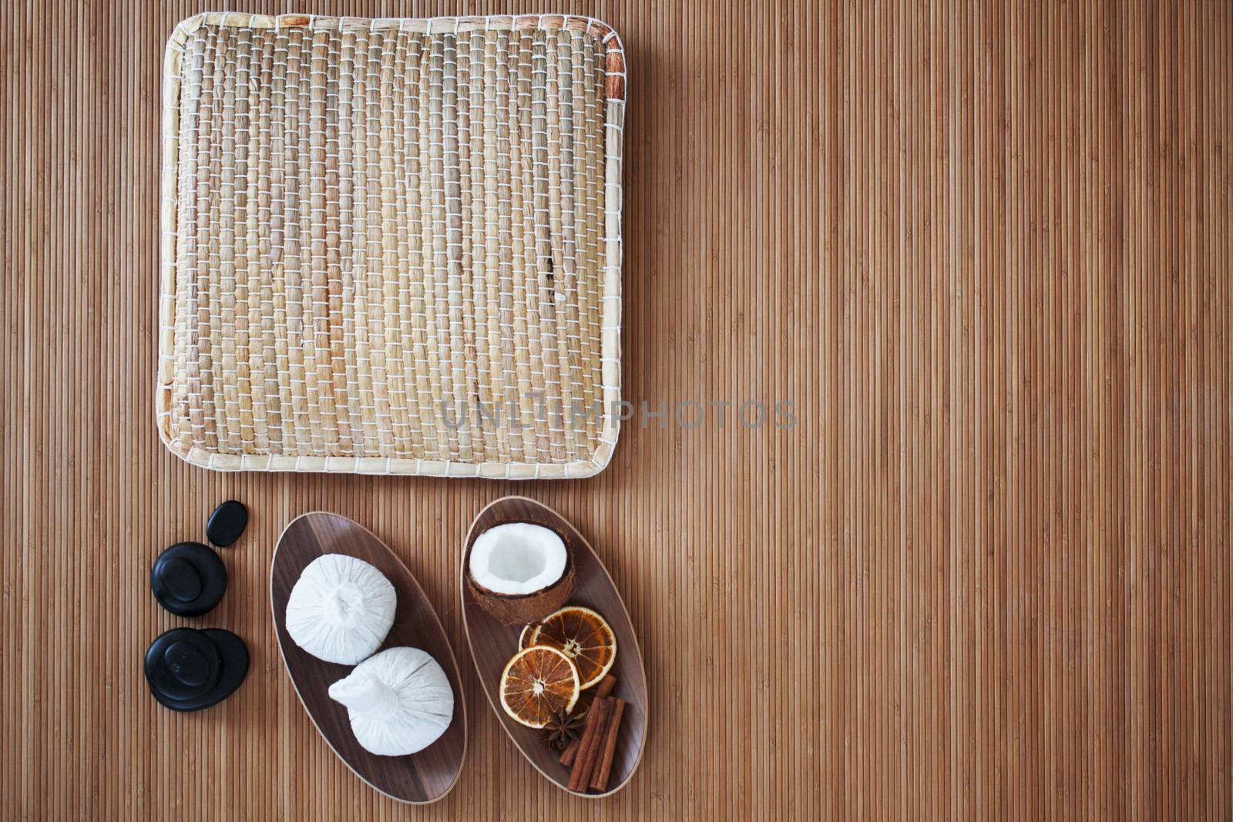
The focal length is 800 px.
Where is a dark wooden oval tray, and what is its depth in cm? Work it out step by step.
Location: (505, 645)
Edges: (505, 497), (613, 793)
Size in pixels = sqrt((613 - 505)^2 + (793 - 497)^2) = 315 px
Actual size ≈ 28.9 cm
Depth = focal length * actual size / size in pixels = 800 * 28.9 / 315 = 73.4 cm
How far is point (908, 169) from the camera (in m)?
0.749
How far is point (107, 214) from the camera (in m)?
0.753
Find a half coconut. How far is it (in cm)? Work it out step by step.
Location: (521, 572)
Edges: (468, 569), (572, 575)
Size in pixels = sqrt((572 - 468)^2 + (575 - 569)^2) = 104 px
Actual size ≈ 9.2 cm
Depth = focal length * actual size / size in pixels = 800 * 9.2 / 104 = 70.8 cm
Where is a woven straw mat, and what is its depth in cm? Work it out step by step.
Location: (392, 243)
Edges: (163, 221), (618, 269)
Size in pixels = sqrt((618 - 163)^2 + (269 - 221)^2) = 458 px
Actual size ≈ 40.2 cm
Depth = focal length * actual size / size in pixels = 800 * 40.2 / 458 = 70.2 cm
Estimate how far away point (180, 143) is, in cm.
70.8
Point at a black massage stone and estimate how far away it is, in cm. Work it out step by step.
Location: (195, 667)
Edges: (146, 678), (246, 655)
Size in pixels = sqrt((246 - 146)^2 + (678 - 655)^2) = 103 px
Actual size ≈ 9.5 cm
Depth = focal length * actual size / size in pixels = 800 * 9.5 / 103 = 73.8 cm
